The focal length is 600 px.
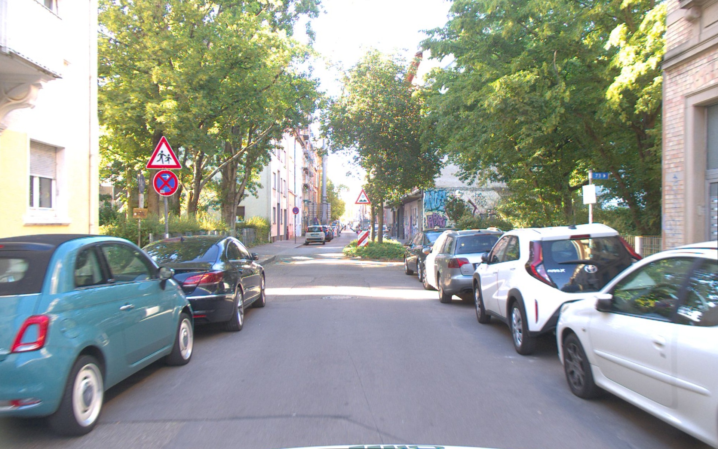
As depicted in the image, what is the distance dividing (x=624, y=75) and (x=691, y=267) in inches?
423

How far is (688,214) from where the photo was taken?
10365mm

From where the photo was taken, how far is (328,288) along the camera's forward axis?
49.7 feet

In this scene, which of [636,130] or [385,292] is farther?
[636,130]

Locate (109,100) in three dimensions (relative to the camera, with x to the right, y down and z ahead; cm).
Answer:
(-764, -343, 1805)

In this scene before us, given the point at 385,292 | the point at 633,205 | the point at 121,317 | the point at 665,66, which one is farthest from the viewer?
the point at 633,205

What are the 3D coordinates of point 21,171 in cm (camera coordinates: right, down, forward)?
(-643, -87, 1132)

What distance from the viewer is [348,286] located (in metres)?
15.8

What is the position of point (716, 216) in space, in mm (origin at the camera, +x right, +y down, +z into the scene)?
(5804, -64, 9977)

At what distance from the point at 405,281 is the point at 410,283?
0.89 metres

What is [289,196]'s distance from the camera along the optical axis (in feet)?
204

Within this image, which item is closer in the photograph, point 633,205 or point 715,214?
point 715,214

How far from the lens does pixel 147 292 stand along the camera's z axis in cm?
592

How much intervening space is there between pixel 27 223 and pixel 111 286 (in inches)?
290

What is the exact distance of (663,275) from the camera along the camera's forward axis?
447 cm

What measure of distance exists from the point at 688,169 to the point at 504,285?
441cm

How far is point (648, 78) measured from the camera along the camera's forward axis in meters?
14.9

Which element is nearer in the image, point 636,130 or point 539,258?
point 539,258

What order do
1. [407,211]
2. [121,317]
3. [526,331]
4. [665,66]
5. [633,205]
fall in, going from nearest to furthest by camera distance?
1. [121,317]
2. [526,331]
3. [665,66]
4. [633,205]
5. [407,211]

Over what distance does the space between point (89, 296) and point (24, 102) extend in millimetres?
7045

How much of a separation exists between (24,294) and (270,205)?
145 ft

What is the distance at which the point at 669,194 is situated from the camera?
1096 centimetres

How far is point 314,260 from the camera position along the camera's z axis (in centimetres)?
2745
